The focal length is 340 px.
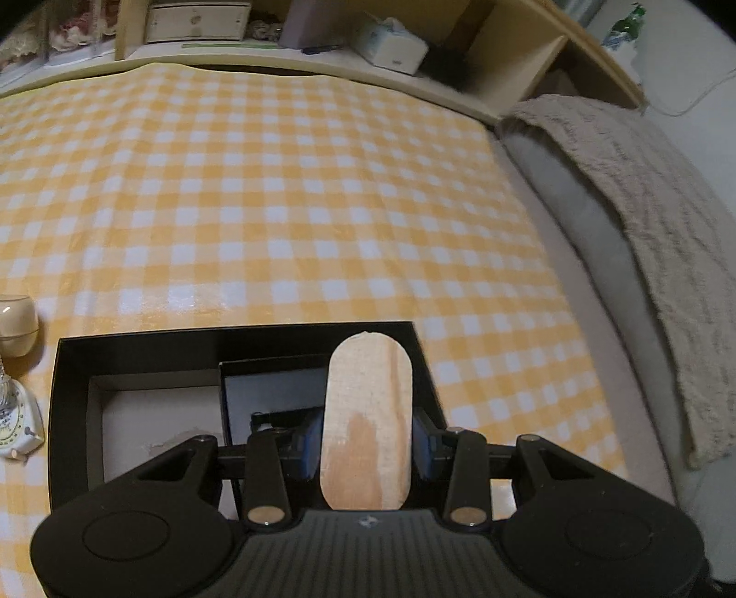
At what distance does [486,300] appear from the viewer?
0.316 m

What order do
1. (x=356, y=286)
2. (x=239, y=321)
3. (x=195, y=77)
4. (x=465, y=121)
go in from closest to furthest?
(x=239, y=321) < (x=356, y=286) < (x=195, y=77) < (x=465, y=121)

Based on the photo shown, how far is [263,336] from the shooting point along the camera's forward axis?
0.166 m

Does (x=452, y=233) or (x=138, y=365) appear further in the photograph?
(x=452, y=233)

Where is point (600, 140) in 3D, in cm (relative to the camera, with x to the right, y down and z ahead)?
(35.2, -29.3, 36.6)

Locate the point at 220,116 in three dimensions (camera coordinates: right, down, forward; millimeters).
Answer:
(-161, -242, 298)

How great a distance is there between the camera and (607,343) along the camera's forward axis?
390mm

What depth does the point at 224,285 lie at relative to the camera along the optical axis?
228mm

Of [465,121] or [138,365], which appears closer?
[138,365]

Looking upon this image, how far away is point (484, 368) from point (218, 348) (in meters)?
0.208

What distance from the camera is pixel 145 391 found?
172 millimetres

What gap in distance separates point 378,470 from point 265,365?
0.093m

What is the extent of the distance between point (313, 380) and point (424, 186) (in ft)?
0.905

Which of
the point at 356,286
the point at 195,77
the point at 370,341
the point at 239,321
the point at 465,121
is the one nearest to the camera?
the point at 370,341

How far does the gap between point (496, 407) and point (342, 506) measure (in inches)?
7.45

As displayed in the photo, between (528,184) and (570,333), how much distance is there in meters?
0.299

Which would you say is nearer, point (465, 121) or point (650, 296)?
point (650, 296)

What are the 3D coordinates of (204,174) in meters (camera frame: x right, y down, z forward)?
(-0.146, -0.146, 0.262)

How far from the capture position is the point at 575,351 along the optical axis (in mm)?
341

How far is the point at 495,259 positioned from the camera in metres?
0.353

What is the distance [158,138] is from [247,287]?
0.206 meters

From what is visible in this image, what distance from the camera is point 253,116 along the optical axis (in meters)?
0.316

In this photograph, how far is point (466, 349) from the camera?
278 mm
